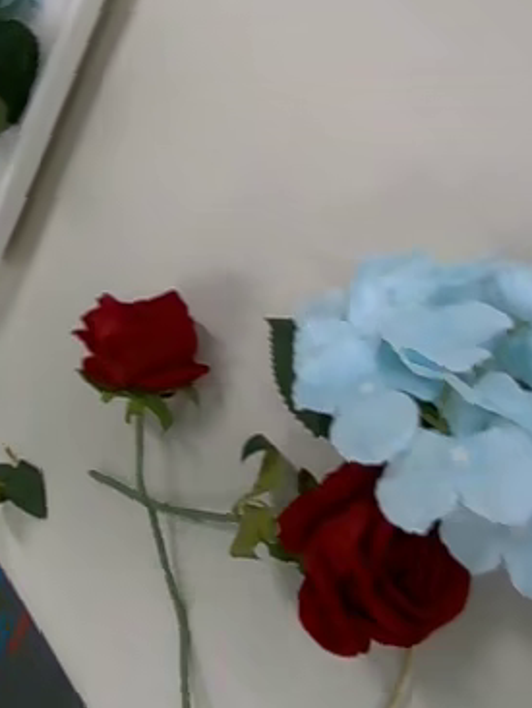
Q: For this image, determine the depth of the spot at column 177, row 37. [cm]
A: Depth: 56.2 centimeters.
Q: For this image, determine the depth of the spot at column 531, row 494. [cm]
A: Depth: 26.5 centimeters.
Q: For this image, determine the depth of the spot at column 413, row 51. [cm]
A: Depth: 42.0 centimeters.
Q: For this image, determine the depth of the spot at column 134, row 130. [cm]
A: Depth: 58.4 centimeters.
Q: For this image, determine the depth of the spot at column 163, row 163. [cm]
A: Depth: 55.6 centimeters.
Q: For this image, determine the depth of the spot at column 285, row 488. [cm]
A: Depth: 43.5 centimeters.
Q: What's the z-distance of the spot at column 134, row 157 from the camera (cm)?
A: About 58.0 centimeters.
